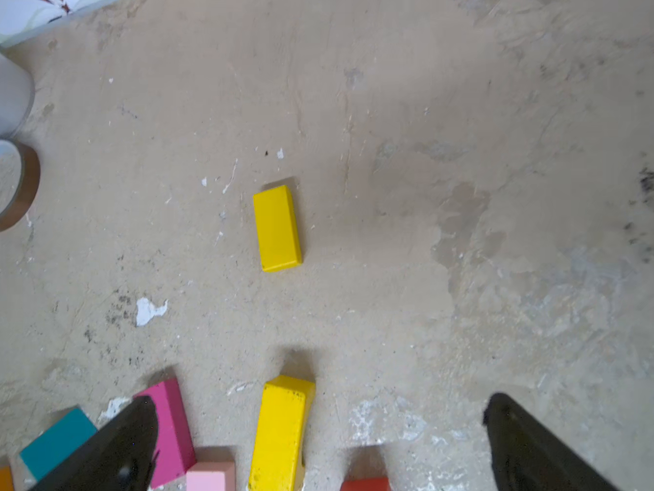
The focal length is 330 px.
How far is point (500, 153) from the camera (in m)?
0.236
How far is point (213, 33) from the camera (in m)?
0.325
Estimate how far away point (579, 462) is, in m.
0.065
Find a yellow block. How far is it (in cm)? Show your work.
Pixel: (276, 478)
Edge pixels: (256, 435), (301, 442)
Apparent size = sqrt((301 - 256)^2 + (442 - 435)^2) = 46 px
Actual size: about 2.9 cm
Distance from the camera = focal length * actual size / apparent size = 330 * 2.9 / 46 = 20.8 cm
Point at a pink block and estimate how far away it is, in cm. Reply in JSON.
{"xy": [175, 443], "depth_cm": 23.0}
